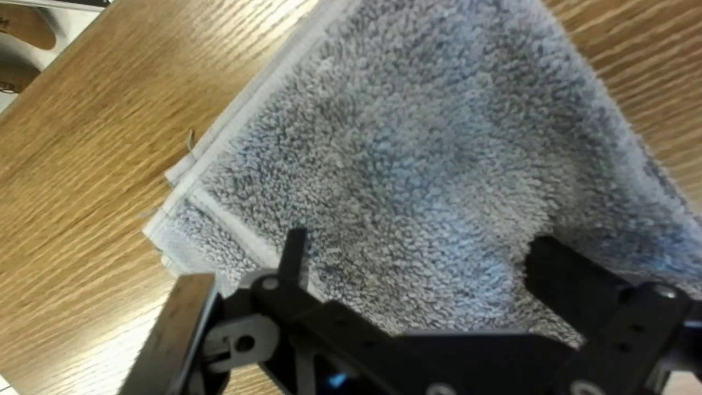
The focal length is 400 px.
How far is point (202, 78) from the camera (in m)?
0.166
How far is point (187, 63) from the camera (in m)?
0.165
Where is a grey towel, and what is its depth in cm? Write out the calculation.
Pixel: (437, 143)
Endpoints: (199, 151), (667, 177)
Size in pixels = sqrt((667 - 199)^2 + (177 - 151)^2) = 469 px
Real size ≈ 18.0 cm
Distance = focal length * real size / size in pixels = 400 * 18.0 / 469 = 15.4 cm
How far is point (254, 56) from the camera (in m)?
0.157
